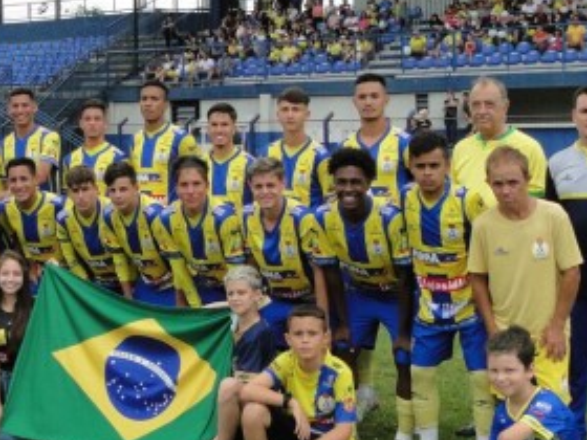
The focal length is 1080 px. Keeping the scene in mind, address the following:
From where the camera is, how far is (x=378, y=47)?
116ft

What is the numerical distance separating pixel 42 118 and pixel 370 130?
88.4ft

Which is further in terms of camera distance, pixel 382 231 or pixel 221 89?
pixel 221 89

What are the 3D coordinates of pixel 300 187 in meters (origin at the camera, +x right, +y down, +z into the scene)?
(0.05, -0.24, 8.22)

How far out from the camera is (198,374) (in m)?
6.63

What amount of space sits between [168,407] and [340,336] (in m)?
1.17

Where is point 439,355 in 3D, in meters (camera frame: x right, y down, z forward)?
(0.85, 0.80, 6.58)

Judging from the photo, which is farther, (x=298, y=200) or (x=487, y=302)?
(x=298, y=200)

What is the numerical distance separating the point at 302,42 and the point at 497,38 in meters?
6.48

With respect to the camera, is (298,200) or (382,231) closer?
(382,231)

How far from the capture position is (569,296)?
5.98 meters

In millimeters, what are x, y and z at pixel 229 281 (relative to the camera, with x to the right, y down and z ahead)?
(-376, 364, 6376)

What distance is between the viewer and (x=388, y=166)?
7783mm

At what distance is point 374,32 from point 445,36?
3026mm

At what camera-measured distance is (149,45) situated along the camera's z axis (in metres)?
40.0

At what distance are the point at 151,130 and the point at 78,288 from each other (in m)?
2.65

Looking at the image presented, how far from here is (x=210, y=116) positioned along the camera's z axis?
8.32 m

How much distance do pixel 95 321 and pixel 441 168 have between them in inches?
94.8

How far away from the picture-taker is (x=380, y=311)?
6.96 metres

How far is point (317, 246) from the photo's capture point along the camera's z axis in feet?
22.1

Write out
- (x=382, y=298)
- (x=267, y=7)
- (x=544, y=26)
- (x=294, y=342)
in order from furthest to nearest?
(x=267, y=7) → (x=544, y=26) → (x=382, y=298) → (x=294, y=342)

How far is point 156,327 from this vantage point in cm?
677

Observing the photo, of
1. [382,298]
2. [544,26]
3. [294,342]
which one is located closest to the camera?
[294,342]
